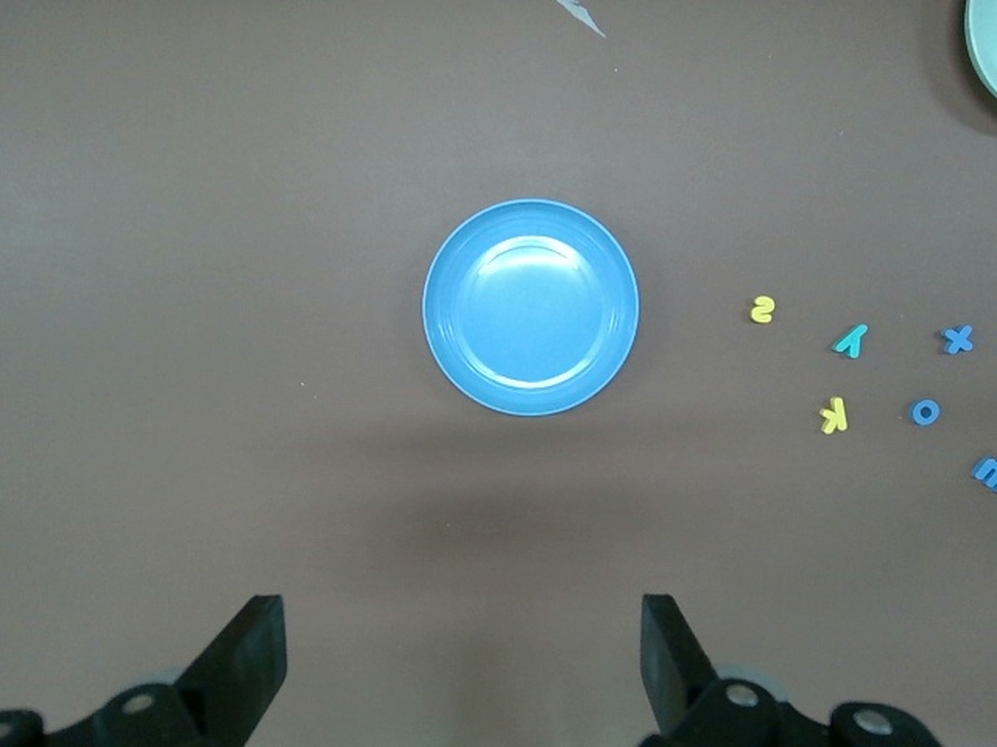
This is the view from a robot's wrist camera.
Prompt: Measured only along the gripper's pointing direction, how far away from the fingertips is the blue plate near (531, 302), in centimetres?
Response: 41.5

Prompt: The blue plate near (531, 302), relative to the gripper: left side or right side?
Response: right

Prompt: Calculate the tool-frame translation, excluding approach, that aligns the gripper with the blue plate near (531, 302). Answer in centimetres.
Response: 3.6 right, 9.9 up

